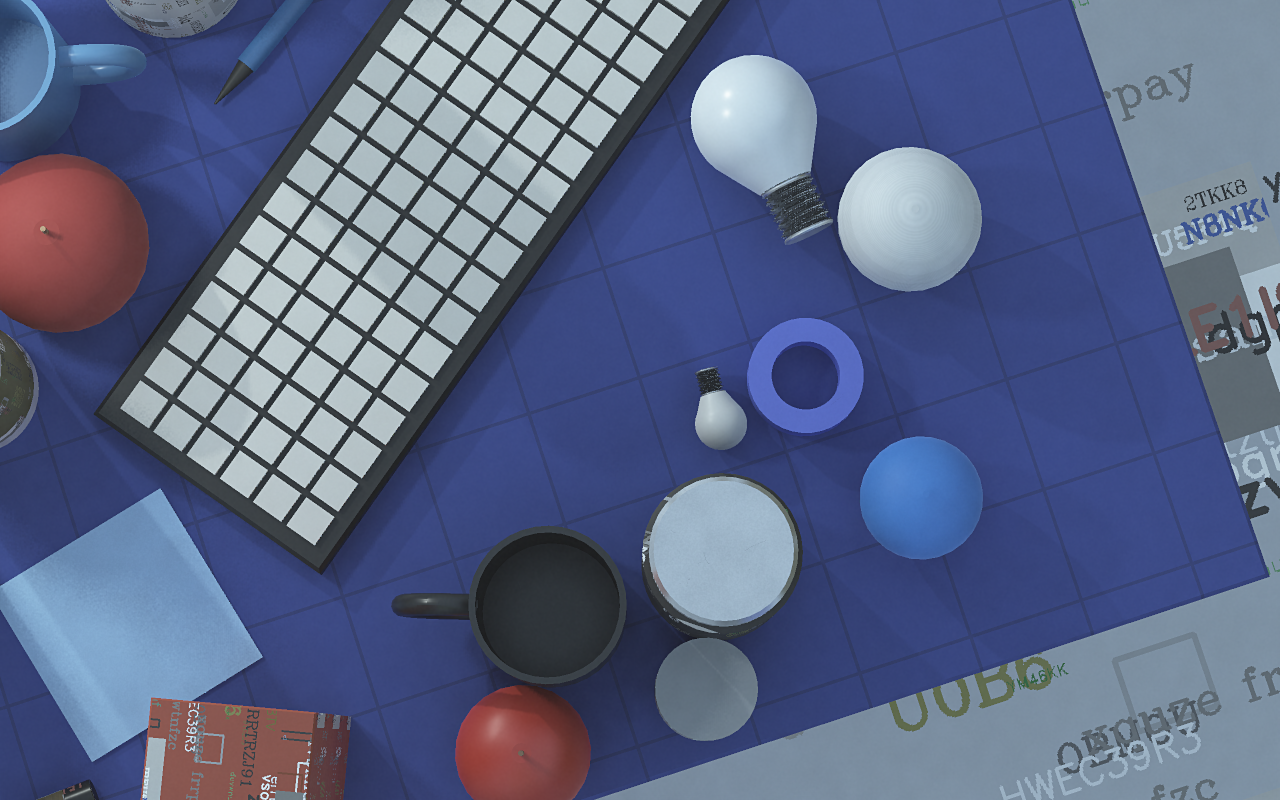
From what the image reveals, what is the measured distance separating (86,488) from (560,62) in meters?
0.299

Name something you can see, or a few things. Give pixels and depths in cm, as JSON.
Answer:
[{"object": "jar", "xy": [721, 556], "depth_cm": 161.7}, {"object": "ball", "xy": [909, 219], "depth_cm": 170.0}]

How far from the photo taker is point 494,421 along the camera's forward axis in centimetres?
175.7

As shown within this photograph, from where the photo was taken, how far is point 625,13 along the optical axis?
1.758 meters

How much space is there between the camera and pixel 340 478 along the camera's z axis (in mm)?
1737

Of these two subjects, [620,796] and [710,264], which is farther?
[620,796]

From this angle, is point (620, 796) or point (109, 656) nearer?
point (109, 656)

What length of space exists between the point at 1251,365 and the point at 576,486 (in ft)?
2.562

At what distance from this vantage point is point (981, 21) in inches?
69.90

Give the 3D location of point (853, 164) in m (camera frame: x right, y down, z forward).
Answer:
(0.101, -0.111, 1.769)

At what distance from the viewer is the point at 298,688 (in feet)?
5.725

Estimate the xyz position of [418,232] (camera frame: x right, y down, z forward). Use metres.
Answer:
(-0.104, -0.078, 1.748)

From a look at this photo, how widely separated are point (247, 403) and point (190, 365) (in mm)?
32

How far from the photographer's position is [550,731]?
169.0 cm

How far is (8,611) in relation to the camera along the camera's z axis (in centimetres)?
174.6

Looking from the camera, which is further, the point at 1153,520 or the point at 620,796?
the point at 620,796

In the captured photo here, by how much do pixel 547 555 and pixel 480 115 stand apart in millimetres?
209

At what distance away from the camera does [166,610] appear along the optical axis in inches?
68.74
